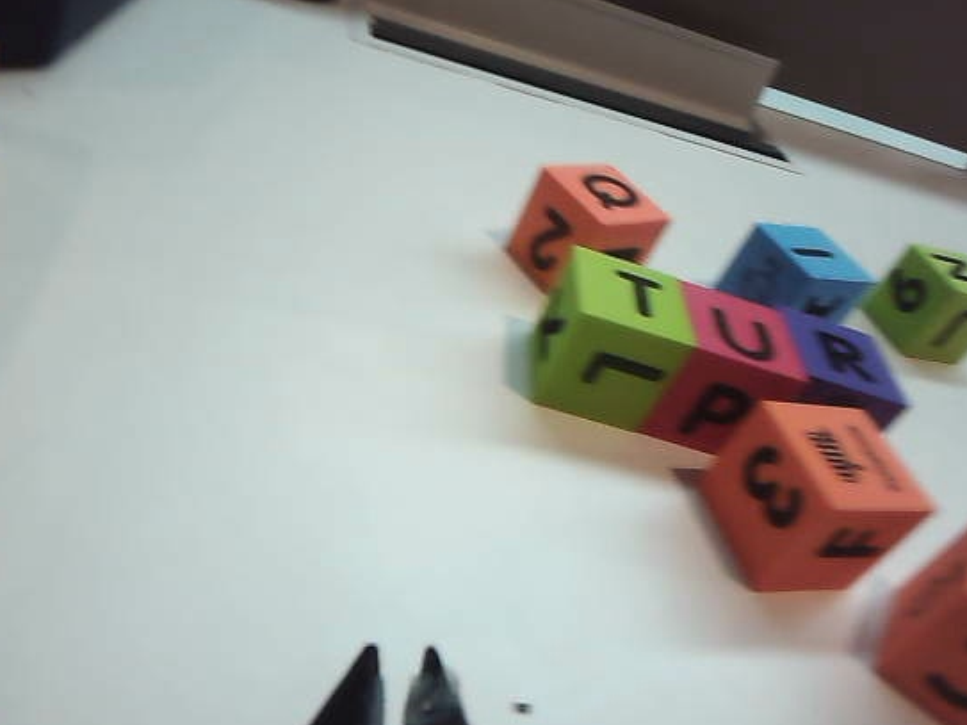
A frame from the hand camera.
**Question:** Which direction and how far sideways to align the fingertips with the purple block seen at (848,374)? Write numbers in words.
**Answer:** Right: sixteen centimetres.

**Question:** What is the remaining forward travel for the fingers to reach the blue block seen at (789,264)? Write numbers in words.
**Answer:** Thirty-two centimetres.

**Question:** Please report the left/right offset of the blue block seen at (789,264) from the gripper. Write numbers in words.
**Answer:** Right: seventeen centimetres.

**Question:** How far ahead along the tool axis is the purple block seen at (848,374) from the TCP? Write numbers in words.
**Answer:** Twenty-three centimetres.

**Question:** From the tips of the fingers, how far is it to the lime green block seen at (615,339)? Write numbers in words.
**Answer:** Twenty-three centimetres.

